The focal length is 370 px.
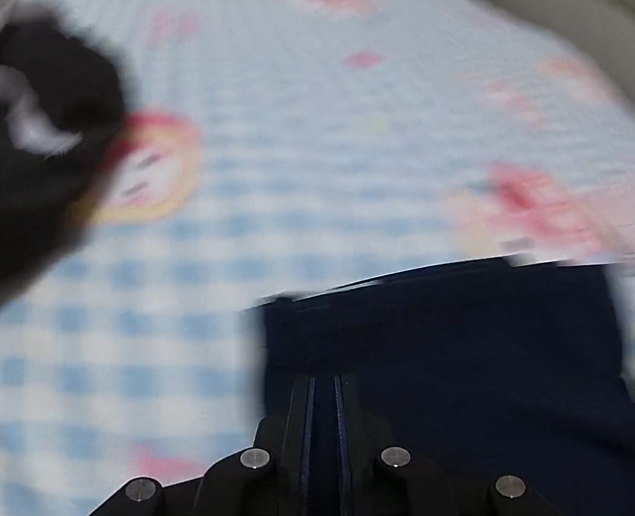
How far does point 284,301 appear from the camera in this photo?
0.157m

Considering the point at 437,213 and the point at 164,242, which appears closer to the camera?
the point at 164,242

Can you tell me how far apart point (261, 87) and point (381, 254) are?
17.1 centimetres

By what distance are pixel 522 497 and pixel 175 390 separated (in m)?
0.117

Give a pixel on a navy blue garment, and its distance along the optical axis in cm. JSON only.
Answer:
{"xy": [449, 364], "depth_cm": 13.5}

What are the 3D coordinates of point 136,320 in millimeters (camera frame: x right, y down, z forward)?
(-73, 24, 136)

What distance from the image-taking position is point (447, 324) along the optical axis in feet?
0.470

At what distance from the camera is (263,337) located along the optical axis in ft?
0.477

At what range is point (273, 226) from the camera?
0.182 meters

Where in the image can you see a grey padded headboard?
(630,40)

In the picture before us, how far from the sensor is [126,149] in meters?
0.193

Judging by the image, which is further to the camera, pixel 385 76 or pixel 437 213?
pixel 385 76

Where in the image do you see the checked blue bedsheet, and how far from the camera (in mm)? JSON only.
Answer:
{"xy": [329, 129], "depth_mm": 246}

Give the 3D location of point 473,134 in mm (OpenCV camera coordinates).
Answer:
(139, -114, 302)

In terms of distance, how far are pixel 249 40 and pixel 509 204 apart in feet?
0.936

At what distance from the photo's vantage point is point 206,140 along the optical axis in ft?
0.698

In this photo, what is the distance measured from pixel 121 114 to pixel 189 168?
2.39 inches

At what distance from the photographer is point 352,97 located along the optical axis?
285 mm

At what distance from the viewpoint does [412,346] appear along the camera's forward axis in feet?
0.446

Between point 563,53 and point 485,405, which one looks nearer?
point 485,405
